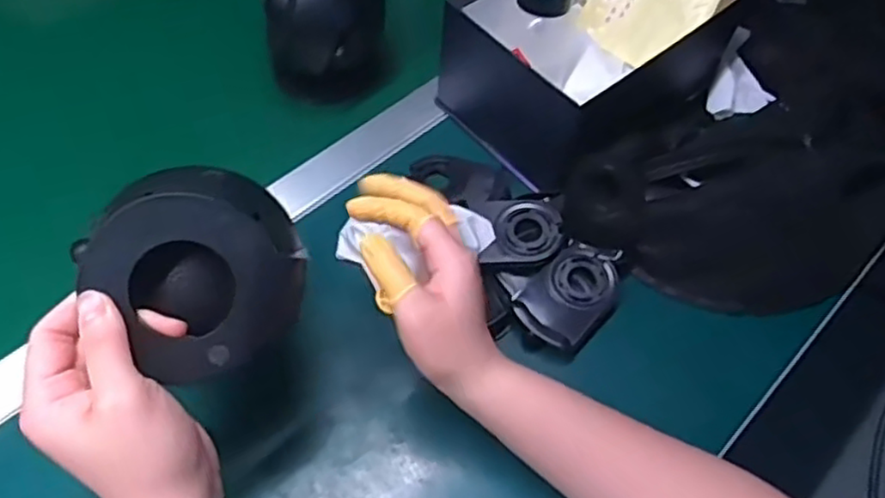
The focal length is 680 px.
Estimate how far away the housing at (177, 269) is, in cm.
35.0
